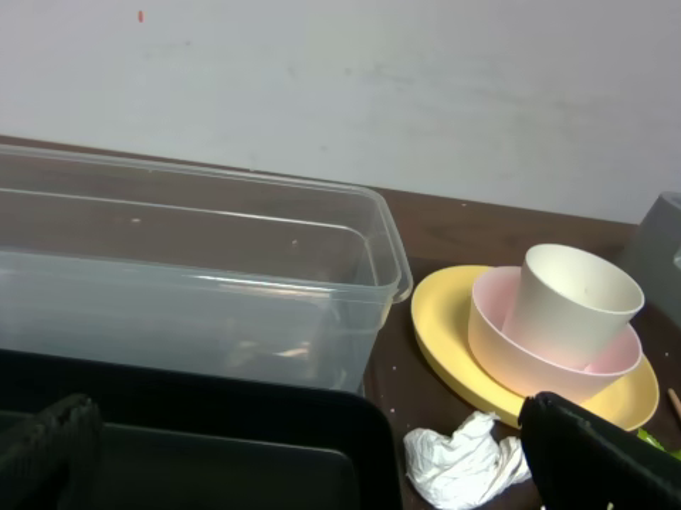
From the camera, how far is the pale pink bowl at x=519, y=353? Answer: around 30.8 cm
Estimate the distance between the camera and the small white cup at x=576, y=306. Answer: around 29.0 cm
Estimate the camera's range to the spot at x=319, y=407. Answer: around 25.9 cm
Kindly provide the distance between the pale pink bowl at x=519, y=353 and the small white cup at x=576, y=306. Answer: around 4.6 cm
